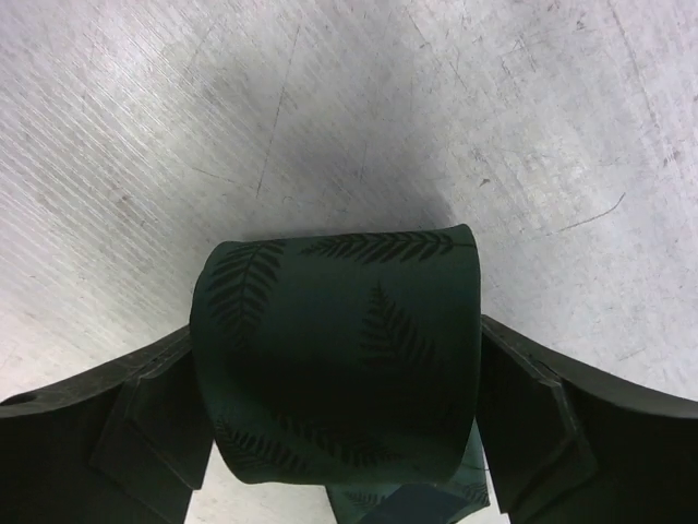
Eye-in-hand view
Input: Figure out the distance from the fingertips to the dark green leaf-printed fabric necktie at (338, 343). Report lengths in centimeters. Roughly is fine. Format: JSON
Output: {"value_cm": 5}
